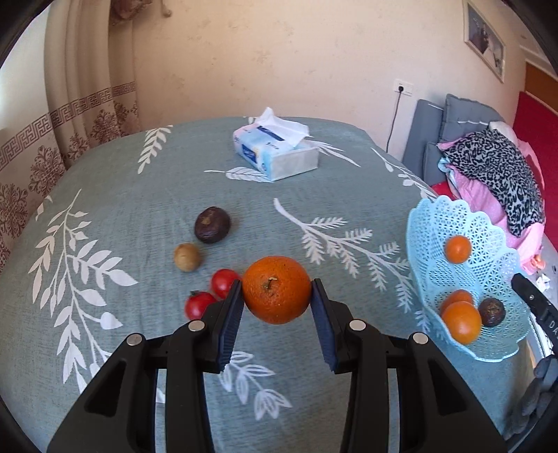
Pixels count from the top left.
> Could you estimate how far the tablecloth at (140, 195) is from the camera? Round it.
about 27 centimeters
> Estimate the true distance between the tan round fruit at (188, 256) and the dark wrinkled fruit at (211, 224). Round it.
about 4 centimeters
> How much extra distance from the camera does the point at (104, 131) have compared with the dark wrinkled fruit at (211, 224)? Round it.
about 28 centimeters
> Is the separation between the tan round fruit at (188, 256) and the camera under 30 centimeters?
yes
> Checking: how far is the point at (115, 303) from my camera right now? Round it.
about 16 centimeters
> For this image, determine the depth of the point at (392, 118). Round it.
about 115 centimeters
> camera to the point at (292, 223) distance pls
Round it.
about 25 centimeters
